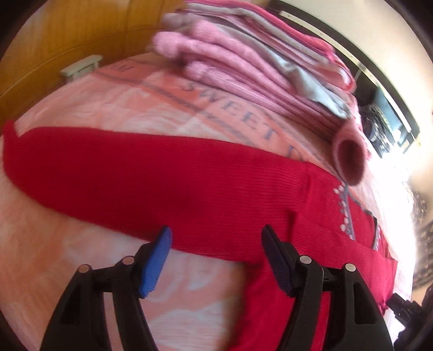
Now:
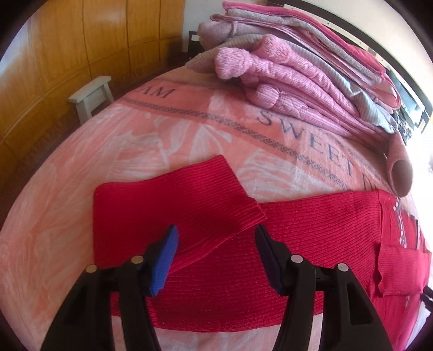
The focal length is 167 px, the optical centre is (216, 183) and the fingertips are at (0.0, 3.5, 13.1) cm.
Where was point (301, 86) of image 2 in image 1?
[226, 60]
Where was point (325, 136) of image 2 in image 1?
[250, 107]
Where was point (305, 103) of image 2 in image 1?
[233, 76]
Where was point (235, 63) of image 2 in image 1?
[165, 41]
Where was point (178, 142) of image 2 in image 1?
[110, 97]
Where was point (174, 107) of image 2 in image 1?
[123, 78]
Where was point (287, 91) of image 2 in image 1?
[216, 66]
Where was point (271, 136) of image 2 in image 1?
[183, 97]
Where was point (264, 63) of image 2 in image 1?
[192, 42]
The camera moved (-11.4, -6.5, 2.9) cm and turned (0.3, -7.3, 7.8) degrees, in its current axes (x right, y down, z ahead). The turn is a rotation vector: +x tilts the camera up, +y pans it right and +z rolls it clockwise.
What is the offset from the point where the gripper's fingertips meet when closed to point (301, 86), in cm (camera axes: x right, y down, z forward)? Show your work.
Match in image 1: (226, 60)
Lens distortion: too large to triangulate
Estimated depth: about 19.7 cm
Right of the camera: about 13.1 cm
Down from the camera: about -14.8 cm
Offset = (right, down, depth) - fingertips = (13.1, -14.8, 19.7) - (0.0, 3.5, 13.1) = (13.1, -18.3, 6.6) cm
Between the fingers? no
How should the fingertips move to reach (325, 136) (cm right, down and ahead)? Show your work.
Match in image 1: (250, 107)
Lens distortion: too large to triangulate
Estimated depth: about 23.6 cm
Right of the camera: about 19.1 cm
Down from the camera: about -8.2 cm
Offset = (right, down, depth) - fingertips = (19.1, -8.2, 23.6) - (0.0, 3.5, 13.1) = (19.1, -11.7, 10.5) cm
Between the fingers? no
